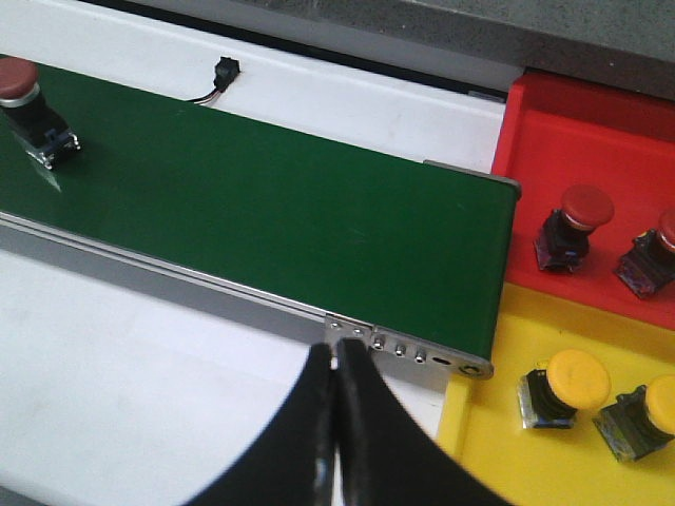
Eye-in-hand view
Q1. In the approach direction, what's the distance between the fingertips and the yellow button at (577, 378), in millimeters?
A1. 169 mm along the approach axis.

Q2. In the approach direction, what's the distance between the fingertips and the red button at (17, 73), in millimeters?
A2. 274 mm along the approach axis.

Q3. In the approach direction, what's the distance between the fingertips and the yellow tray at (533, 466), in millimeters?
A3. 181 mm along the approach axis.

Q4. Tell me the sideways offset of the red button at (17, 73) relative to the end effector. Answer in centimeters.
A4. Should be 22 cm to the left.

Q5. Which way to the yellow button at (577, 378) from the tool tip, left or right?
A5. Confirmed: right.

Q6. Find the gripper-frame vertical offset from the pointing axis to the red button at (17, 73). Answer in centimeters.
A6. The up/down move of the end effector in its own frame that lines it up with the red button at (17, 73) is 5 cm up.

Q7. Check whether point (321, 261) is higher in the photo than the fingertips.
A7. Yes.

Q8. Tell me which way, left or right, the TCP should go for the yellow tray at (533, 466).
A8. Right, I think.

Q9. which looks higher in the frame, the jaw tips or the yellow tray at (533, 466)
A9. In the frame, the jaw tips appear higher than the yellow tray at (533, 466).

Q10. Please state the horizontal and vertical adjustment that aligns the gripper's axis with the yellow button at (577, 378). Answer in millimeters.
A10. The gripper should go 142 mm to the right and 117 mm down.

